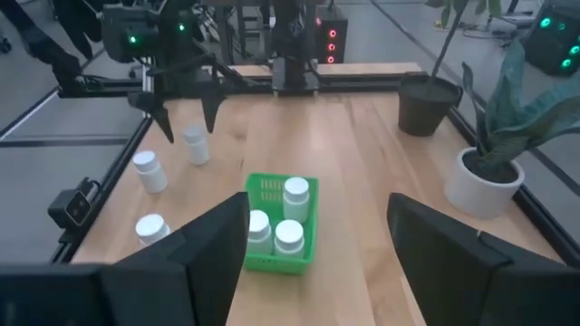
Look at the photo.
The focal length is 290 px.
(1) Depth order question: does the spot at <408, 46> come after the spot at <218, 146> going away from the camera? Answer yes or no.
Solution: yes
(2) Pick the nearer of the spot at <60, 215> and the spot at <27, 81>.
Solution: the spot at <60, 215>
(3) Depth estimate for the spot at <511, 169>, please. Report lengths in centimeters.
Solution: about 45.4 cm
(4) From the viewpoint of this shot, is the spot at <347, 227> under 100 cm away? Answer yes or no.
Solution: yes
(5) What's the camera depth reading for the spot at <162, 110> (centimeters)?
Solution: about 49.2 cm
